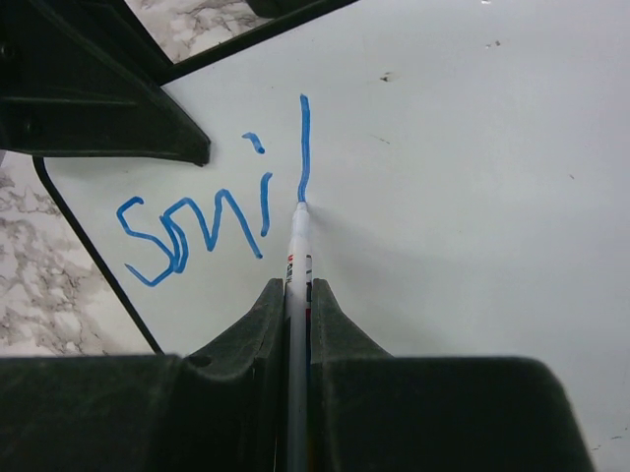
depth gap the surface at [131, 35] vs the surface at [298, 305]: 1.9 inches
distance camera to the surface at [89, 170]: 7.6 inches
depth to the surface at [460, 27]: 5.5 inches
range to the surface at [82, 450]: 1.2 inches
the surface at [460, 27] to the surface at [326, 121] dist: 2.4 inches
camera depth of the surface at [326, 121]: 6.5 inches
sensor-to-surface at [465, 186] distance: 6.5 inches
Euclidean distance the surface at [465, 186] to the surface at [89, 170]: 7.2 inches
